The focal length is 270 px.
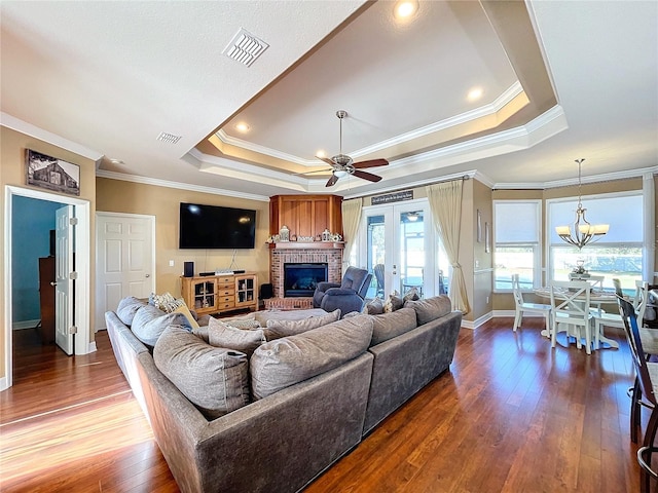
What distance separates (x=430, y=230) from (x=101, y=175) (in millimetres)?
5847

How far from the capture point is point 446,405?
2.39 m

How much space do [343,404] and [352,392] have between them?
85 mm

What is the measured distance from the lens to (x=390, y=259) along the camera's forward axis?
233 inches

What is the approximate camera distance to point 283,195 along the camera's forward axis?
6.49m

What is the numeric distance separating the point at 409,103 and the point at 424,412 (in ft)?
10.7

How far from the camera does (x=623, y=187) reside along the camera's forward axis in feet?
15.0

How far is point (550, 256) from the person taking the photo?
5.27 meters

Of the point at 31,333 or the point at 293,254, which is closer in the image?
the point at 31,333

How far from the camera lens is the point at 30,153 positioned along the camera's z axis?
2.90m

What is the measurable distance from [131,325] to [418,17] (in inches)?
138

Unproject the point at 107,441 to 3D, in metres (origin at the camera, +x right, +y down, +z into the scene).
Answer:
(-1.60, 1.41, 1.98)

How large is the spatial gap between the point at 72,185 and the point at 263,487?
13.1 ft

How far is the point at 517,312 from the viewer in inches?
175

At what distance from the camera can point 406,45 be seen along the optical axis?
2352 mm

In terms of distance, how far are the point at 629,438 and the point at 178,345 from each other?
10.3 feet

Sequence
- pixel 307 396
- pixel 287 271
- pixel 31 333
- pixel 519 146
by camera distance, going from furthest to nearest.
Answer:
pixel 287 271 > pixel 31 333 > pixel 519 146 > pixel 307 396

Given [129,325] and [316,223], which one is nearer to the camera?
[129,325]

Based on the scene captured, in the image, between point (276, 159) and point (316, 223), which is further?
point (316, 223)

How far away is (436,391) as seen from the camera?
8.58ft

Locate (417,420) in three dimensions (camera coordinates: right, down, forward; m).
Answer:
(0.71, 1.39, 2.19)

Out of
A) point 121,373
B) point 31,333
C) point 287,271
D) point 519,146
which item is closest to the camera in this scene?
point 121,373

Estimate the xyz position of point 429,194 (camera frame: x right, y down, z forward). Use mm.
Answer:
(1872, -970, 5121)
